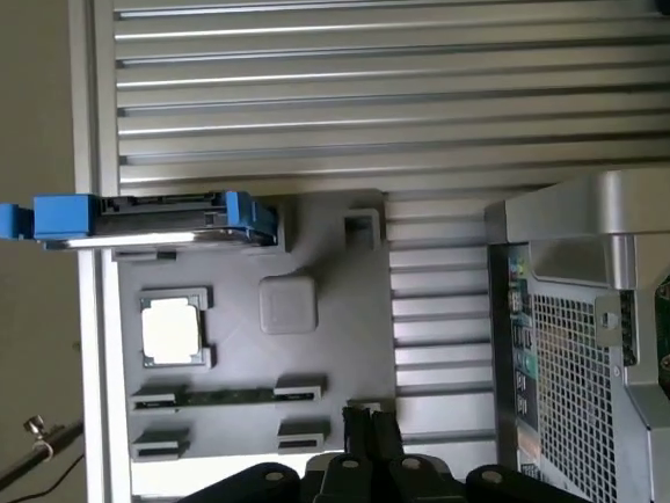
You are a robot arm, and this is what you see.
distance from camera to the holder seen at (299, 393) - 34.7 cm.
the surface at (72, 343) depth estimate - 121.2 cm.
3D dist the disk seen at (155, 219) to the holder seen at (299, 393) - 18.8 cm.
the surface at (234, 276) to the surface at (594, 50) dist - 35.3 cm.
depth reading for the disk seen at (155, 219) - 21.7 cm.
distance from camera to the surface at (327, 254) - 36.8 cm.
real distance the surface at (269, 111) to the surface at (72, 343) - 112.1 cm.
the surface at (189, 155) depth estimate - 37.5 cm.
